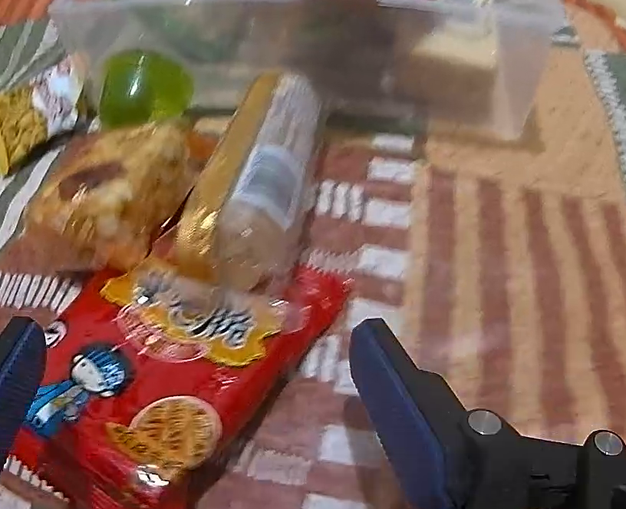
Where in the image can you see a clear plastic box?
(476, 57)

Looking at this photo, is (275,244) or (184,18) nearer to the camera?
(275,244)

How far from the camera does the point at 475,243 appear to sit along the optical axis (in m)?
0.192

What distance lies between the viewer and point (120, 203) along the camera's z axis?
6.06 inches

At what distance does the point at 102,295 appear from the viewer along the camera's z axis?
152 mm

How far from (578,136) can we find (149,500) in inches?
10.07

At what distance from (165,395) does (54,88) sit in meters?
0.209

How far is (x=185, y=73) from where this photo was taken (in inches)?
8.52

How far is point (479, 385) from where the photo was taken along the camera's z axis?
0.509 ft

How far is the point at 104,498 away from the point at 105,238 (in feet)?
0.289

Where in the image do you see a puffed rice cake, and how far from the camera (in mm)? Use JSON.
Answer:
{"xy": [109, 189], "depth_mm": 158}

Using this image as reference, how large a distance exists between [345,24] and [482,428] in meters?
0.171

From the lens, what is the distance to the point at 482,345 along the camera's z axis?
16.4 cm

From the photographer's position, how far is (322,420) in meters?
0.151

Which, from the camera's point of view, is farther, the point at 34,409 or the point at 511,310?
the point at 511,310

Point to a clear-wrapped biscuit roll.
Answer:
[254, 189]

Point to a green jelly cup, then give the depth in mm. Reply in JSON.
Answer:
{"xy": [144, 85], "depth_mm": 204}

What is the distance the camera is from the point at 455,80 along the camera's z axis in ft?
0.686

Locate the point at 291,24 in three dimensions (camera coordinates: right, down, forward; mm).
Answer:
(-6, -101, 193)

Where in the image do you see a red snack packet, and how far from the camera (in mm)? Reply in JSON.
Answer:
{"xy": [177, 388], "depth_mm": 131}

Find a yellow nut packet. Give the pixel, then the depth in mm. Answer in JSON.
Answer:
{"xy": [28, 116], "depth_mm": 235}

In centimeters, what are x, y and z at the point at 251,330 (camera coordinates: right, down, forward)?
(-1.9, 2.4, 14.8)
